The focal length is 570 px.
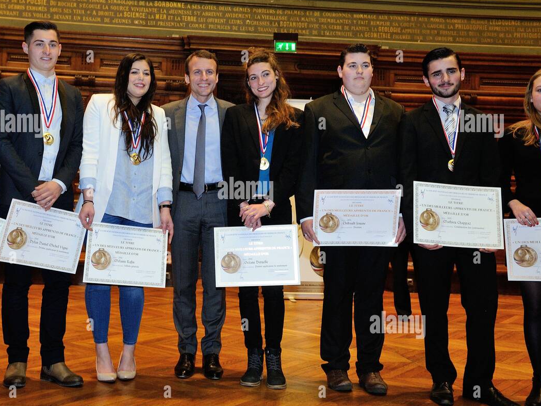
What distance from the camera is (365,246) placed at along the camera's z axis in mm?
2952

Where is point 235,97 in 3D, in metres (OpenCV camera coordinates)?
(-0.50, -1.48, 8.07)

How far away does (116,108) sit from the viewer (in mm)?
2924

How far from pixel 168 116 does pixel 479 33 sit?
269 inches

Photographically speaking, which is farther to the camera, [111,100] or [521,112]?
[521,112]

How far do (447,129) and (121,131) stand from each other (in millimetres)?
1648

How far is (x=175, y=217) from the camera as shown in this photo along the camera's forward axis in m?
3.13

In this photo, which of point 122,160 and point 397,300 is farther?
point 397,300

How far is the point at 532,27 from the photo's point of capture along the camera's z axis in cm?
864

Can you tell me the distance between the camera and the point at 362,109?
119 inches

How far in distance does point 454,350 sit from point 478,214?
1.53 m

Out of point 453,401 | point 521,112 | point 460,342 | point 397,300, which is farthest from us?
point 521,112

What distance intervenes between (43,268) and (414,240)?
1746 mm

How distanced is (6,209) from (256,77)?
1.43m

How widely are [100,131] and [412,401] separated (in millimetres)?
2042

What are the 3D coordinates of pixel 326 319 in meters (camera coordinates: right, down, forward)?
(0.29, 0.60, 2.93)

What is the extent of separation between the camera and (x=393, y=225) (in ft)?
9.36

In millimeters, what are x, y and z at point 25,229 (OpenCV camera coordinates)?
(-1181, 127, 2696)

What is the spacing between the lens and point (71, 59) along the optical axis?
7643 millimetres

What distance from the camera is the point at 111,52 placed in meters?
7.75

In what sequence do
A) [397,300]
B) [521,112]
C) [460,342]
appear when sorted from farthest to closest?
[521,112] > [397,300] > [460,342]

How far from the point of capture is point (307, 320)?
489cm

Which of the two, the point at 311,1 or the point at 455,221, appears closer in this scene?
the point at 455,221
